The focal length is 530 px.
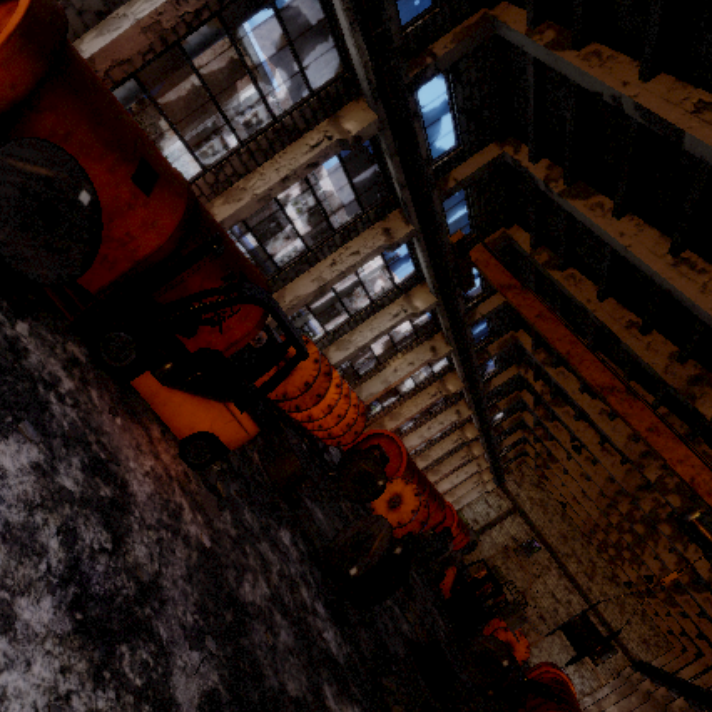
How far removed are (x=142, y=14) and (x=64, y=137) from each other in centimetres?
413

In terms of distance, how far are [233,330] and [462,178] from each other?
9881 millimetres

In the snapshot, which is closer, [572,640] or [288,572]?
[288,572]

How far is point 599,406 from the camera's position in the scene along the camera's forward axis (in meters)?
26.0

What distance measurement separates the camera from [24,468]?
14.6 ft

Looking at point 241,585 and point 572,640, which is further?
point 572,640

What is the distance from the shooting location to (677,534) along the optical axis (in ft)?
89.0

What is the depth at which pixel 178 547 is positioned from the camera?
5.97m

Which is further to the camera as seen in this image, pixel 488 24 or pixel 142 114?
pixel 142 114

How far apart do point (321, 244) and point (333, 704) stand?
1209cm

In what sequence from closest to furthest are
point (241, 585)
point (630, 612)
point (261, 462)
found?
point (241, 585) → point (261, 462) → point (630, 612)

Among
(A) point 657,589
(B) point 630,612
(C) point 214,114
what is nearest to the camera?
(C) point 214,114

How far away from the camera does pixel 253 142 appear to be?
489 inches

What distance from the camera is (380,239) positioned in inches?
651

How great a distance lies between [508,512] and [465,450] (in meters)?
14.0

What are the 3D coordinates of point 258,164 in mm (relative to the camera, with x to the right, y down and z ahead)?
(-2461, -4768, 12943)

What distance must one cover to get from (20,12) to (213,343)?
6058mm

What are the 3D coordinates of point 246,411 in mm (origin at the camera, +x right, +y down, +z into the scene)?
(-1578, 785, 7530)

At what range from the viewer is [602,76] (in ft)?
36.5

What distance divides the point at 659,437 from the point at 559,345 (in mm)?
3685

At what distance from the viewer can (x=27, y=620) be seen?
12.4ft

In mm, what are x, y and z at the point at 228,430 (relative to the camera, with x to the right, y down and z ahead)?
(-1836, 1044, 7508)

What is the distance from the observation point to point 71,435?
5.32 m
